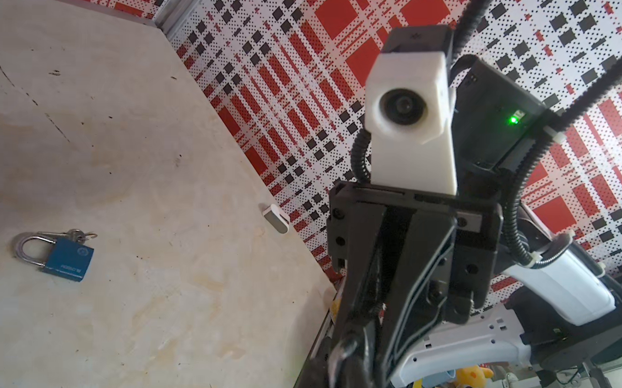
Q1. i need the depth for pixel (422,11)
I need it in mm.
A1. Around 605 mm.

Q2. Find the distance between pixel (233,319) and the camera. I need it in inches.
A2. Depth: 18.8 in.

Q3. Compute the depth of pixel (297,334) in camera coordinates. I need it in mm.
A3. That's 562 mm.

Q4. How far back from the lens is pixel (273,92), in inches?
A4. About 29.5 in.

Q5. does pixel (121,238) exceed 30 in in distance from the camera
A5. No

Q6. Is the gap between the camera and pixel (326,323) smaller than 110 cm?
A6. Yes

